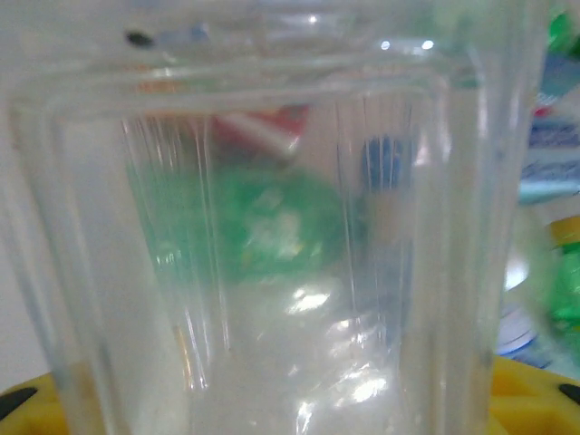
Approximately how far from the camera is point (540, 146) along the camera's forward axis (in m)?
0.224

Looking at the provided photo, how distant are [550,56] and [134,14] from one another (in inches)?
11.94

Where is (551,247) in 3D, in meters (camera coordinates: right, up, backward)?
(0.189, -0.022, -0.255)

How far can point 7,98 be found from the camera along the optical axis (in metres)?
0.202

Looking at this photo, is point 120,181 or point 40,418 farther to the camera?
point 120,181

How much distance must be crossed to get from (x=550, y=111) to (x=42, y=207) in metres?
0.336

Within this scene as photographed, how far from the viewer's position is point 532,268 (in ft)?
0.873

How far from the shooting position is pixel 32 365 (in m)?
0.177

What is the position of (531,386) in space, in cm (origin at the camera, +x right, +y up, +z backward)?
(4.3, -3.0, -6.3)

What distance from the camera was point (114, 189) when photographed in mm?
211

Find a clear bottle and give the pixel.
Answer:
[272,254]

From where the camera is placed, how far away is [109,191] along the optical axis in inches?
8.32

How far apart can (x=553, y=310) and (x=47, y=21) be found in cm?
38.7

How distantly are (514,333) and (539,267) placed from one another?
0.265ft

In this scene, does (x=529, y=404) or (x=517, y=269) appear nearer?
(x=529, y=404)

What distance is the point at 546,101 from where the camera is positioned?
0.841 ft

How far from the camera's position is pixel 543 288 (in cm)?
26.4

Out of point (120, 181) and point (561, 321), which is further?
point (561, 321)
